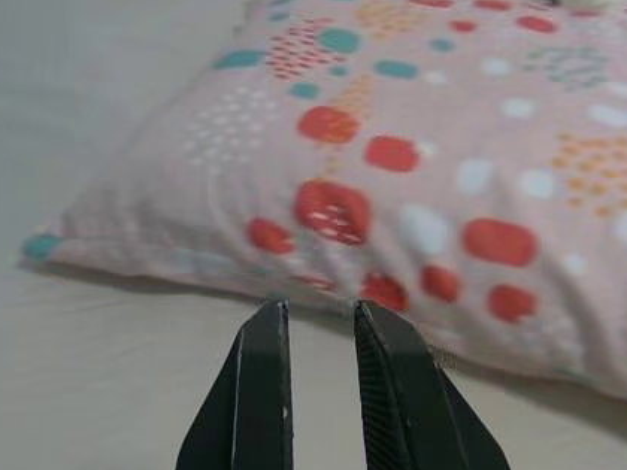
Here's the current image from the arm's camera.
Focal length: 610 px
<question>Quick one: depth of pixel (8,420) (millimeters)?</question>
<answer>369 mm</answer>
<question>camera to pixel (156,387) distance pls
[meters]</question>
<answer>0.386 m</answer>
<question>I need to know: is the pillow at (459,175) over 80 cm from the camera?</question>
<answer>no</answer>
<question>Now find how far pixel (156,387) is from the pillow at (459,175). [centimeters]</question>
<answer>23.0 cm</answer>
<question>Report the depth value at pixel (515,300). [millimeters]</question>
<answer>337 mm</answer>
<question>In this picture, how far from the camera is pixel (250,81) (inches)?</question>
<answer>15.8 in</answer>
